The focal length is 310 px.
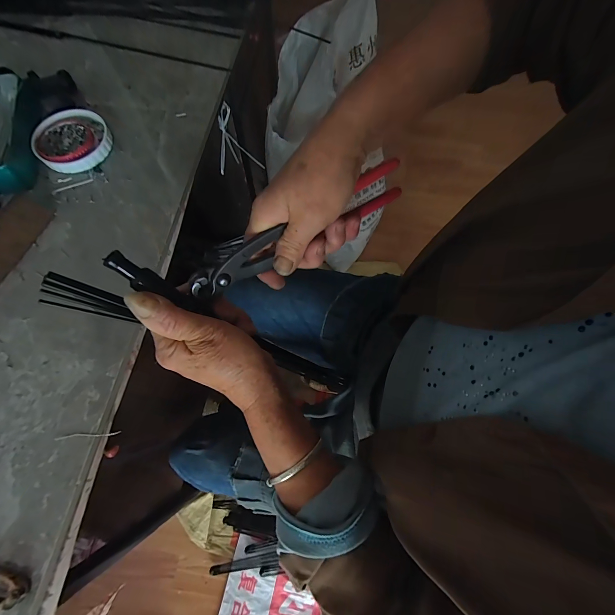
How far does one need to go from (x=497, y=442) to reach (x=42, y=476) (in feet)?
1.219

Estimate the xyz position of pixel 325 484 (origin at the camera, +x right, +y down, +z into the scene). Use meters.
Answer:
(0.014, 0.134, 0.233)

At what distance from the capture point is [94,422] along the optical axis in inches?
11.52

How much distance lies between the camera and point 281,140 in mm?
773

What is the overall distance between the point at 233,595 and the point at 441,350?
105.5 cm

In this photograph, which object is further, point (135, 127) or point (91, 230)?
point (135, 127)

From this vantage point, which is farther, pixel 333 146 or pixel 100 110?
pixel 100 110

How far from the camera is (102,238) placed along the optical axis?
359 mm

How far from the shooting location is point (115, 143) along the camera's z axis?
1.341 ft

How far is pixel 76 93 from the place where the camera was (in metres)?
0.440

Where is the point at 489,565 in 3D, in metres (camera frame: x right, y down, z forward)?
(0.083, 0.117, 0.139)

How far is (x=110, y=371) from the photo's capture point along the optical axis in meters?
0.309

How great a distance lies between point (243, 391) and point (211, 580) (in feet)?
3.268

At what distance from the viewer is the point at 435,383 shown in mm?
263

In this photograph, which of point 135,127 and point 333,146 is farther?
point 135,127

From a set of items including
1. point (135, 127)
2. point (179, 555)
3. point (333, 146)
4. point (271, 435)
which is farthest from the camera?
point (179, 555)

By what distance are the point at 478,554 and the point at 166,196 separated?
0.429 meters

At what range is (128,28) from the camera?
490mm

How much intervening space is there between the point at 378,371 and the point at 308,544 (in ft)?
0.675

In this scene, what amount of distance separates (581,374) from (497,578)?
0.103 meters

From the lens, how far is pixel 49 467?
28.1 centimetres

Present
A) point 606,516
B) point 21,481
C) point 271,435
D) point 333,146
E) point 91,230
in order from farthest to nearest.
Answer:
point 91,230 > point 21,481 > point 271,435 > point 333,146 > point 606,516

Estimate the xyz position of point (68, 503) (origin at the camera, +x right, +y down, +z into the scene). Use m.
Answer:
(-0.212, 0.174, 0.273)
